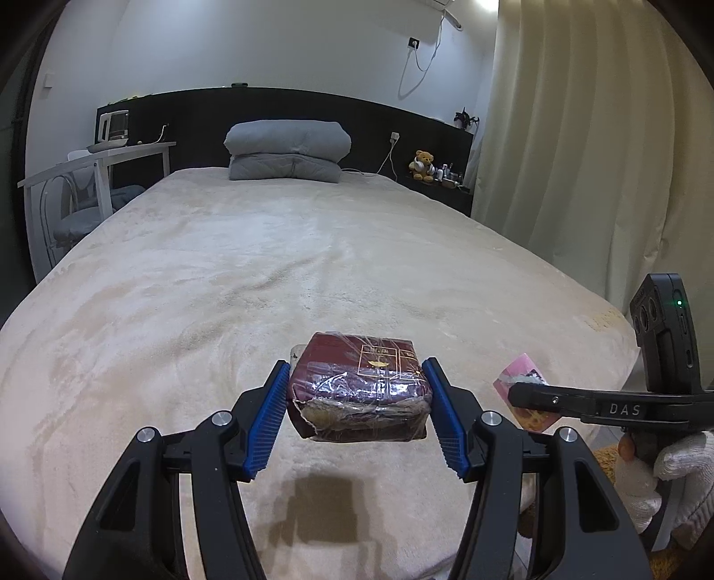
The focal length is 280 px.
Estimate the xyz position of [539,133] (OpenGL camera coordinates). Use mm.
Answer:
(1189, 1087, -1286)

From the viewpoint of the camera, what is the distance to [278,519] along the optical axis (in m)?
0.147

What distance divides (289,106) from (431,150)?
1.172 m

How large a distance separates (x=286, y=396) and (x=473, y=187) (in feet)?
7.605

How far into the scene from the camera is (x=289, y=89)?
1.423 meters

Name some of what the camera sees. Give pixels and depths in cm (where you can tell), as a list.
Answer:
- curtain (594, 156)
- bed (268, 277): 39.9 cm
- pink packet (520, 364): 18.0 cm

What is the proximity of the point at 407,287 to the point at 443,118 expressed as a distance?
2.213 meters

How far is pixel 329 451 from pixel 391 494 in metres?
0.063

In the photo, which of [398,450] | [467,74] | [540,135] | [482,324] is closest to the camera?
[398,450]

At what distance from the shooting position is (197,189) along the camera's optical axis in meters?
0.939

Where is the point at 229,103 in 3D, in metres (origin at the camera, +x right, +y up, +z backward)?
(-0.838, 1.255, -1.309)

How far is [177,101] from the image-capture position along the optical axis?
114.5 centimetres

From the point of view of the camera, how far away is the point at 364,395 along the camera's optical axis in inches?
3.88

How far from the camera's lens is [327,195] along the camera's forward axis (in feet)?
3.389

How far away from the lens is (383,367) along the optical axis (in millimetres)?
110

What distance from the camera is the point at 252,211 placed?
72.1cm

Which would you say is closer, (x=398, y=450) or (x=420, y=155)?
(x=398, y=450)

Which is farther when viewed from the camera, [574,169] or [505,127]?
[505,127]
